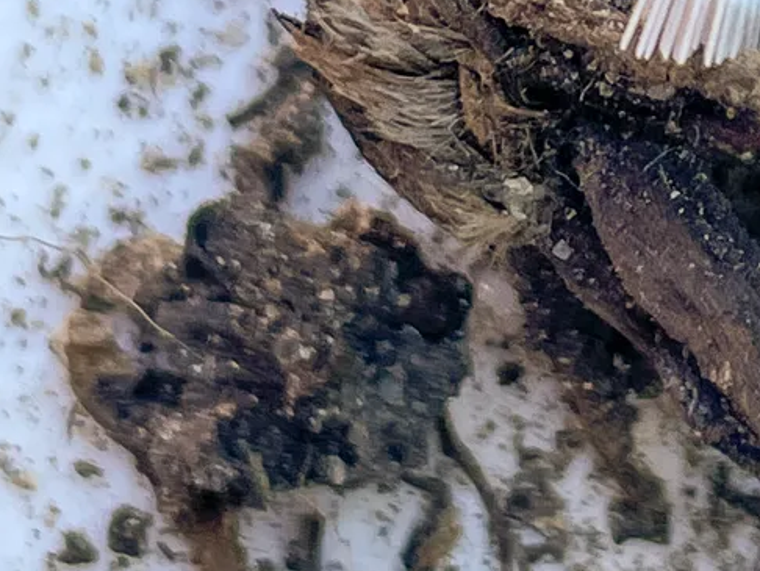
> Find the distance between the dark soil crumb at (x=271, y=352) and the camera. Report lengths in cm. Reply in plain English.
The dark soil crumb at (x=271, y=352) lies at roughly 6.5 cm from the camera.
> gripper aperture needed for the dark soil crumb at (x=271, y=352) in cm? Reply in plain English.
The physical width of the dark soil crumb at (x=271, y=352) comes out to 0.8 cm.
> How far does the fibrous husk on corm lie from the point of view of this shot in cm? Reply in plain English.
The camera is separated from the fibrous husk on corm by 5.8 cm.
